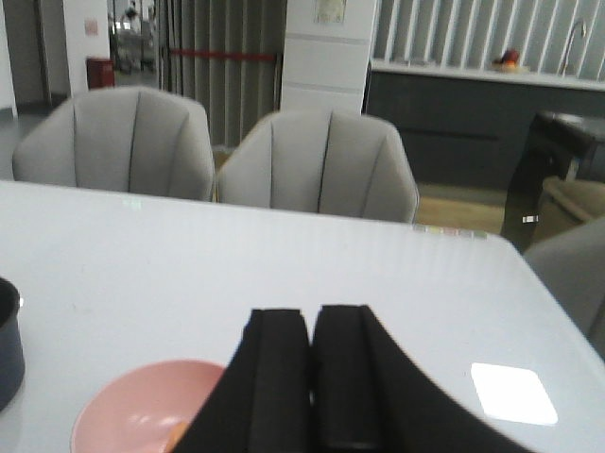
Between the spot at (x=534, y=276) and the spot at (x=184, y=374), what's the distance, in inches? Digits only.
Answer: 23.2
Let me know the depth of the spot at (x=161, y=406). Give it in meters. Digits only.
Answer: 0.397
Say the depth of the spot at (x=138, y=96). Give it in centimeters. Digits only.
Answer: 123.6
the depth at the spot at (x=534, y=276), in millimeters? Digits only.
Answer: 750
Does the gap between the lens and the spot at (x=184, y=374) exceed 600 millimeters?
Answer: No.
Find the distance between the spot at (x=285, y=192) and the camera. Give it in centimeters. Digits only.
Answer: 119.1
